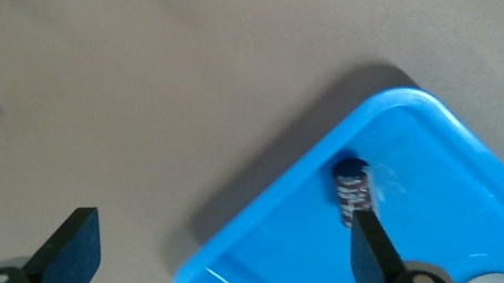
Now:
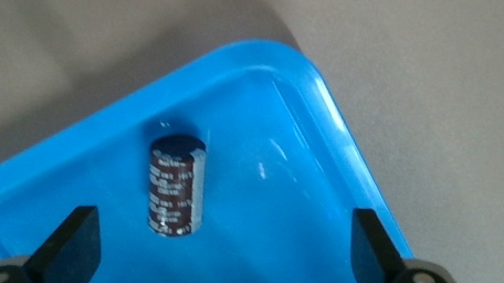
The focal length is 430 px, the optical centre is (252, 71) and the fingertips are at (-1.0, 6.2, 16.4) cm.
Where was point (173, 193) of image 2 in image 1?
[360, 200]
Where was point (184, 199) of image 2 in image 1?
[367, 202]
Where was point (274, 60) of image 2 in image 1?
[403, 99]
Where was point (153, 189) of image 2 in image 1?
[343, 202]
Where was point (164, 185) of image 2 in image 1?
[352, 197]
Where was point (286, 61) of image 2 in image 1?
[412, 98]
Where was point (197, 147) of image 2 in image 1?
[363, 165]
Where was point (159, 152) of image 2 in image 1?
[342, 176]
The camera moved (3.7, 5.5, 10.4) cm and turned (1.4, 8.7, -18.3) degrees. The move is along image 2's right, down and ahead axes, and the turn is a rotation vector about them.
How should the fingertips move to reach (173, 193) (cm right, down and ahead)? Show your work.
Same point in image 1: (360, 200)
Lens distortion: small
Corrected for the turn = (360, 200) rotated by (-1.4, -8.7, 18.3) degrees = (248, 226)
Disparity in x = 248 - 173 = 75 px
Pixels from centre = 248 - 252 = -4 px
Depth = (focal length · move right - pixels from centre · move ahead) / disparity = (430 · 3.7 - (-4) · 10.4) / 75 = (1591 - (-41.6)) / 75 = 1632.6 / 75 = 21.8 cm
Right of the camera = (x - centre x) · depth / focal length = (173 - 252) · 21.8 / 430 = -4.0 cm
Down from the camera = (y - centre y) · depth / focal length = (193 - 71) · 21.8 / 430 = 6.2 cm
From the fingertips = (right, down, depth) - fingertips = (-4.0, 6.2, 21.8) - (-1.0, 6.2, 16.4) = (-3.0, 0.0, 5.4) cm
Would closing now pinch that exact spot? no
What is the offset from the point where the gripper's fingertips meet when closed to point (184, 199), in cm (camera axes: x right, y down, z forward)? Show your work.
Same point in image 1: (367, 202)
Lens distortion: small
Corrected for the turn = (367, 202) rotated by (-1.4, -8.7, 18.3) degrees = (254, 230)
Disparity in x = 254 - 184 = 70 px
Pixels from centre = 254 - 252 = 2 px
Depth = (focal length · move right - pixels from centre · move ahead) / disparity = (430 · 3.7 - 2 · 10.4) / 70 = (1591 - 20.8) / 70 = 1570.2 / 70 = 22.4 cm
Right of the camera = (x - centre x) · depth / focal length = (184 - 252) · 22.4 / 430 = -3.5 cm
Down from the camera = (y - centre y) · depth / focal length = (199 - 71) · 22.4 / 430 = 6.7 cm
From the fingertips = (right, down, depth) - fingertips = (-3.5, 6.7, 22.4) - (-1.0, 6.2, 16.4) = (-2.5, 0.5, 6.0) cm
Would closing now pinch that exact spot? no
